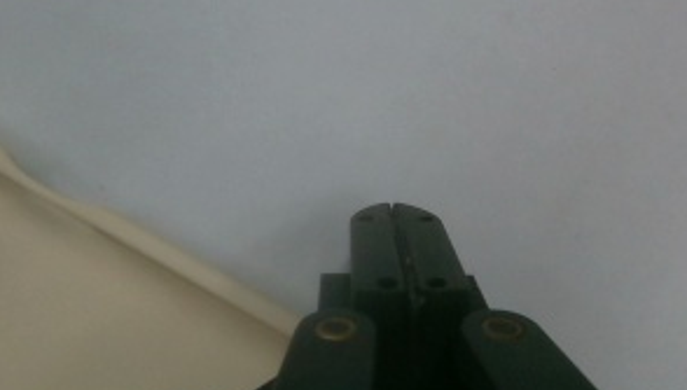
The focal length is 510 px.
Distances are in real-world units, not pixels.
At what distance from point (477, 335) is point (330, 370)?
2.0 cm

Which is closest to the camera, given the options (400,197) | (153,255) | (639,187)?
(153,255)

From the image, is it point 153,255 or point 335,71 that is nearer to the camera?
point 153,255

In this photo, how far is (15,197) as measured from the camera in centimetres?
8.9

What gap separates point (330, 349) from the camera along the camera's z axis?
2.37 inches

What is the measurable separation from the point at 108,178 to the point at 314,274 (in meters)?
0.047

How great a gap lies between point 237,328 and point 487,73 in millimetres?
91

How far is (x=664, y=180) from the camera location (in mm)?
135

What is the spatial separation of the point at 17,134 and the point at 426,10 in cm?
10.1

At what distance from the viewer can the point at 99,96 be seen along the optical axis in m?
0.111

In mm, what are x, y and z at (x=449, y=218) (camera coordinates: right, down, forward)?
(24, 5, 112)

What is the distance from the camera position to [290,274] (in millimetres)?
105

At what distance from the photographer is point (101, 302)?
8.6 cm

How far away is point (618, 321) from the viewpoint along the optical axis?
120 millimetres

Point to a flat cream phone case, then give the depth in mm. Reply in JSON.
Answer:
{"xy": [22, 367], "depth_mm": 80}

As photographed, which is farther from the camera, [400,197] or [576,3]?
[576,3]

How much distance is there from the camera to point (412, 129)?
124 mm

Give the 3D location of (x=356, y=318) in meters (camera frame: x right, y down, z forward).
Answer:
(0.002, 0.016, 0.066)
